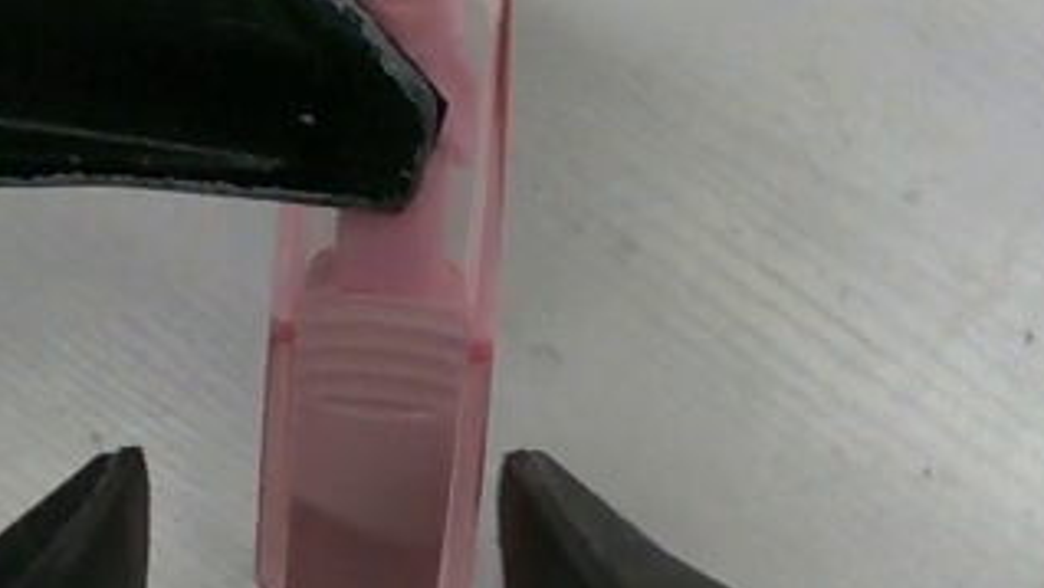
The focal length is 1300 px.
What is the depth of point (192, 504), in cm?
25.6
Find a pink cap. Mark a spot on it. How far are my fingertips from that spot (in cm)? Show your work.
Where the fingertips would meet: pixel (319, 435), depth: about 14.9 cm
Pink cap: pixel (382, 326), depth: about 13.5 cm
Forward = object depth - fingertip depth = 13.5 - 14.9 = -1.4 cm
Right of the fingertips: about 0.7 cm
Down from the fingertips: about -1.3 cm
Total distance = sqrt(forward^2 + right^2 + down^2) = sqrt((-1.4)^2 + 0.7^2 + (-1.3)^2) = 2.0 cm
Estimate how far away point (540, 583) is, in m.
0.122
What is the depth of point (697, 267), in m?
0.243
